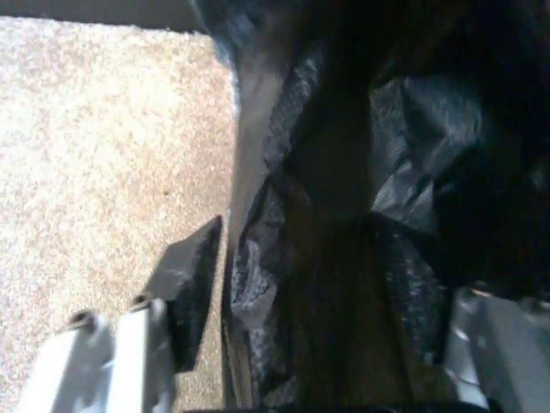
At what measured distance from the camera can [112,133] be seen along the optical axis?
0.36 metres

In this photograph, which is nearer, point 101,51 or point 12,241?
point 12,241

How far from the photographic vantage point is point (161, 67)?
15.69 inches

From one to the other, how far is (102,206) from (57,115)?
120 millimetres

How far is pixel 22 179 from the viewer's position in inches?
13.21

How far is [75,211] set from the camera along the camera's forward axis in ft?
1.09

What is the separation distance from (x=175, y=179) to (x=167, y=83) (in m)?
0.11

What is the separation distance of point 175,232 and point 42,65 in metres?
0.26

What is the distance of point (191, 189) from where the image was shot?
0.36 m

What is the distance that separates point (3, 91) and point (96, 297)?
25.1cm

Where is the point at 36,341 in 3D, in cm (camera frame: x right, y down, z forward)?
(-25.5, 10.4, 29.3)

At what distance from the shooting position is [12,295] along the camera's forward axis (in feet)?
0.99

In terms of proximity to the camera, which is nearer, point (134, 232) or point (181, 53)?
point (134, 232)

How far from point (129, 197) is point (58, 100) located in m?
0.15

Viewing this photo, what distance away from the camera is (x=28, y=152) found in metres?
0.34

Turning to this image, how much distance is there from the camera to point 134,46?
15.83 inches

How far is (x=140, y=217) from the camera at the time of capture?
0.34 m

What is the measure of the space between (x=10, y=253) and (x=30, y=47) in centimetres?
22.0

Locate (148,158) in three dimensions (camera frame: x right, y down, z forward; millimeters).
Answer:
(-167, -51, 363)

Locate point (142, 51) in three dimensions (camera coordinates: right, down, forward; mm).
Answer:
(-194, -172, 402)
